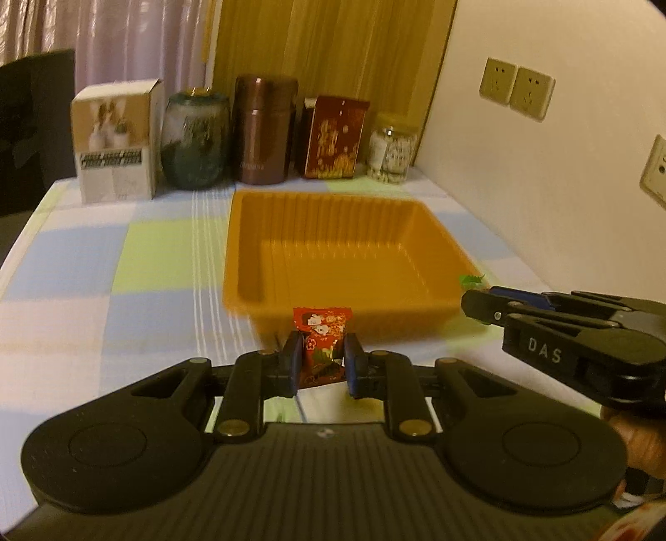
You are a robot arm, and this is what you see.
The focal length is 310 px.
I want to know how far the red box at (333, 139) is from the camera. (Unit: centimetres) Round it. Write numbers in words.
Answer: fifty-four centimetres
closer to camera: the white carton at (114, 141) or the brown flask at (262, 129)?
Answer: the white carton
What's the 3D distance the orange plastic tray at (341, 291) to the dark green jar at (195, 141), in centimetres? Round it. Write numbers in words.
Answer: thirty-three centimetres
